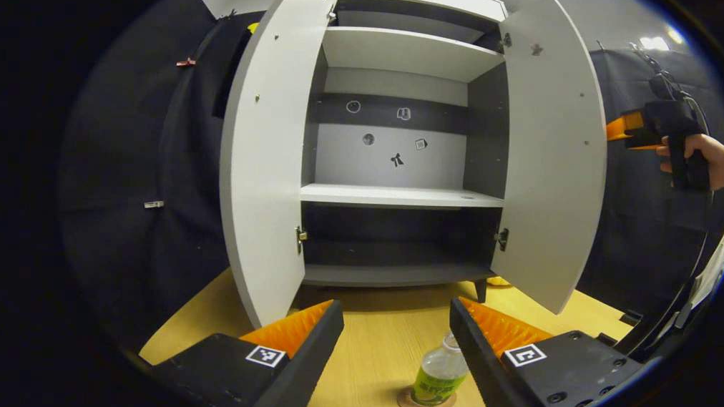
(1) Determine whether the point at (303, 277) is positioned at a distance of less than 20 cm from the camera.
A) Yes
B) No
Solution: B) No
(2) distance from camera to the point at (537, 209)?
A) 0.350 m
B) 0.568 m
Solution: A) 0.350 m
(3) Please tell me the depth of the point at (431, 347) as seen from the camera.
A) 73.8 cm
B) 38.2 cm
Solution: B) 38.2 cm
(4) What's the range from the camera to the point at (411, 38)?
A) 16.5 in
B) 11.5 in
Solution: A) 16.5 in
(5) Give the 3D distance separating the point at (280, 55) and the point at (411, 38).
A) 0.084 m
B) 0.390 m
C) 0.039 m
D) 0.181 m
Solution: B) 0.390 m
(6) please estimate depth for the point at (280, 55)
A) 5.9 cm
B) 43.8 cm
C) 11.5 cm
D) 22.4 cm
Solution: D) 22.4 cm
